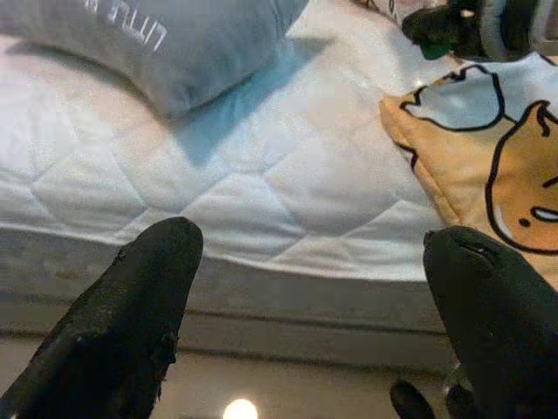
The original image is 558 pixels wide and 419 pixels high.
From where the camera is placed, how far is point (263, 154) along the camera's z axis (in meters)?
0.386

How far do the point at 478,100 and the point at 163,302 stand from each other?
14.80 inches

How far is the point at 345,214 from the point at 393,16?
0.282 metres

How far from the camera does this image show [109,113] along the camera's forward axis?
16.37 inches

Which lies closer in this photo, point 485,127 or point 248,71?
point 485,127

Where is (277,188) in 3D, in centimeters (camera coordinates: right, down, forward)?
(-0.5, -2.4, 38.2)

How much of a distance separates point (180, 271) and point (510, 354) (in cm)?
7.0

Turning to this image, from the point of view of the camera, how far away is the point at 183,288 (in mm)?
88

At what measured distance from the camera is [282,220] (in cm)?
39.2

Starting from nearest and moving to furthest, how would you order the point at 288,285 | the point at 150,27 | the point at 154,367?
1. the point at 154,367
2. the point at 150,27
3. the point at 288,285

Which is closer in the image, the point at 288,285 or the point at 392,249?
the point at 392,249

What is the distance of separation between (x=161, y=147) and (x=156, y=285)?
0.350 metres

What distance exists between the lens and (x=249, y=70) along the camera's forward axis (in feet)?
1.353

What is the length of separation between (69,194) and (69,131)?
0.074 meters

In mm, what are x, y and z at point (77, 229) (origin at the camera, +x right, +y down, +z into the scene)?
(-249, 22, 430)

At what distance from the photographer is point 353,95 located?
0.403 meters

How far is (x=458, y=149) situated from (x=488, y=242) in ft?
0.939

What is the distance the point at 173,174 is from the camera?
1.279 ft

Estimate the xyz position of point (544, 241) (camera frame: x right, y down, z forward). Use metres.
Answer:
(0.240, 0.028, 0.326)

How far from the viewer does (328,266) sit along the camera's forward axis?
406mm

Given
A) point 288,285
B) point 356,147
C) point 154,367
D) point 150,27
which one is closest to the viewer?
point 154,367

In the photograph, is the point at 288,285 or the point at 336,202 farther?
the point at 288,285

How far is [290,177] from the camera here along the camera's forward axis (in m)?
0.380
